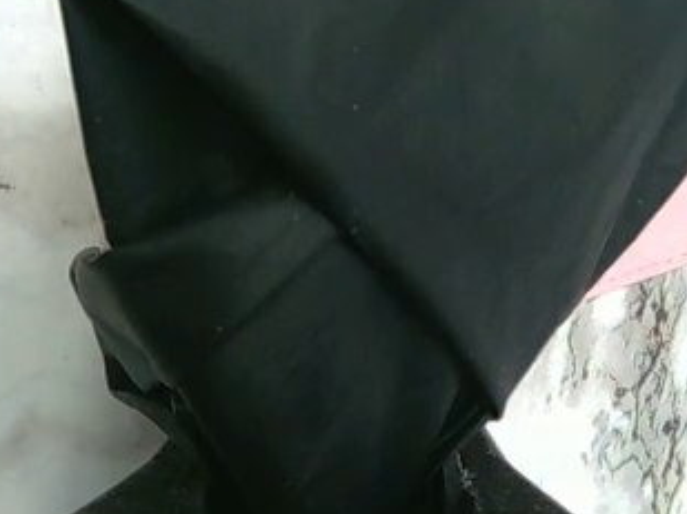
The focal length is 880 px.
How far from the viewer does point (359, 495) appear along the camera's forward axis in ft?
0.308

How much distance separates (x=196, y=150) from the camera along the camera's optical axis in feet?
0.259

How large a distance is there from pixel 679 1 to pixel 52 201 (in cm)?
9.8

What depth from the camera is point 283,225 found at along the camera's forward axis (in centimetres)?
8.1

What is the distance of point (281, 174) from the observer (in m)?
0.082

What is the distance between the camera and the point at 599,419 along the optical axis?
7.24 inches

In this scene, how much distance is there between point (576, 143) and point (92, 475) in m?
0.104

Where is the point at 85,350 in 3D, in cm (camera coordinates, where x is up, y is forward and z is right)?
(-1.6, 14.7, -4.3)

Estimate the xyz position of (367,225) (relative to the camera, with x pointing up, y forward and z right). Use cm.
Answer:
(0.3, 8.3, 0.2)

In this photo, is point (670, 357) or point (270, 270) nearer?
point (270, 270)

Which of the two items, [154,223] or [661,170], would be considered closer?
[154,223]

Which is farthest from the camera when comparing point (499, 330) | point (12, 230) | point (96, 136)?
point (12, 230)

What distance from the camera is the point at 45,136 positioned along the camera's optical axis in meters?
0.140

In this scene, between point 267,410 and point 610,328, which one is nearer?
point 267,410

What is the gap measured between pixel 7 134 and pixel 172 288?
7.2 cm

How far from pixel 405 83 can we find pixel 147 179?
2.5cm

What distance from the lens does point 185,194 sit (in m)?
0.080

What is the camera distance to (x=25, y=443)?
5.79 inches

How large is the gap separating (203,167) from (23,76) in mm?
72

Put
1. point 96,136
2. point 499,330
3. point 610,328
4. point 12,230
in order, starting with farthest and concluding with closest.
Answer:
point 610,328, point 12,230, point 499,330, point 96,136

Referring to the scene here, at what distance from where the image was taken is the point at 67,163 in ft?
0.465

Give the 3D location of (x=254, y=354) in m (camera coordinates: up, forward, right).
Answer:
(-0.009, 0.084, -0.008)
